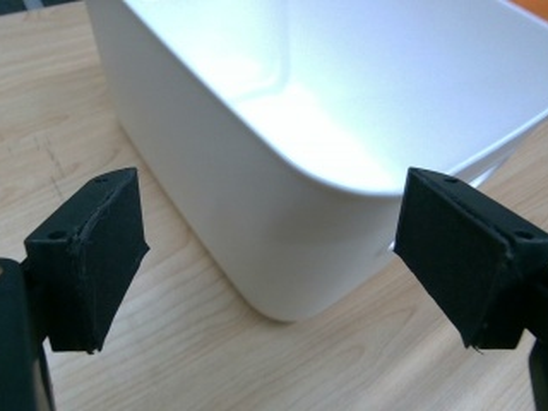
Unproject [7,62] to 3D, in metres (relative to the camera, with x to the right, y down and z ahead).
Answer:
(-0.258, -0.139, 0.341)

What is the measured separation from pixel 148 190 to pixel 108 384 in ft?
0.45

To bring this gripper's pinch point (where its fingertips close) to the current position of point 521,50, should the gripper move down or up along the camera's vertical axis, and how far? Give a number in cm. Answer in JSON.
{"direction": "up", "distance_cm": 9.9}

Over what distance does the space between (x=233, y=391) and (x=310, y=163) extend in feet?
0.63

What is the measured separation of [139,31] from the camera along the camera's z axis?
0.18 metres

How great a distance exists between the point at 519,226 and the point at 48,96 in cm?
36.7

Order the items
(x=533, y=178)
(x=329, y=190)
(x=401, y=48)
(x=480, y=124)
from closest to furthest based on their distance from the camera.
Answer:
(x=329, y=190) < (x=480, y=124) < (x=401, y=48) < (x=533, y=178)

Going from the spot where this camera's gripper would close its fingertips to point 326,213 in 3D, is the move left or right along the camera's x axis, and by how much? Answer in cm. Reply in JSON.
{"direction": "right", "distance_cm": 2.0}

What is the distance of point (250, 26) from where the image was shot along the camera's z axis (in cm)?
35.5

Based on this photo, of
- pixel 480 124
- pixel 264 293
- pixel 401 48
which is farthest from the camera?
pixel 401 48

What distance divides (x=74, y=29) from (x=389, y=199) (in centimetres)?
41.7

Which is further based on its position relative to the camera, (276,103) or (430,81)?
(276,103)

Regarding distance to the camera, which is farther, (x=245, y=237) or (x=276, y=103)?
(x=276, y=103)

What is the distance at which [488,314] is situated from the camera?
8.0cm

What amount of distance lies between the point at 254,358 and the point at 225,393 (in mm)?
26

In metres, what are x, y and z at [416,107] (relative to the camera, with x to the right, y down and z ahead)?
(0.118, -0.082, 0.316)

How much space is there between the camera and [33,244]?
67 mm

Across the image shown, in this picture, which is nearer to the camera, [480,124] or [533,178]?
[480,124]

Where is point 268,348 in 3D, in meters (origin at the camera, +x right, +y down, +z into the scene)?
(-0.004, 0.088, 0.228)

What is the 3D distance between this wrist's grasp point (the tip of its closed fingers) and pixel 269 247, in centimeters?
6.6

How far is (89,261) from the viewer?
0.07 metres

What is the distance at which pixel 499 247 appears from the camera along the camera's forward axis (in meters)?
0.08

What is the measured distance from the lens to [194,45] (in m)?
0.34

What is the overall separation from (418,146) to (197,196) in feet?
0.67

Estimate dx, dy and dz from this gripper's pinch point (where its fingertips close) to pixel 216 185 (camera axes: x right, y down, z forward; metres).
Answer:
(-0.026, -0.005, 0.075)

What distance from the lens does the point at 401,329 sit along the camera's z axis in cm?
24.9

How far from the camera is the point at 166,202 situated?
0.28 metres
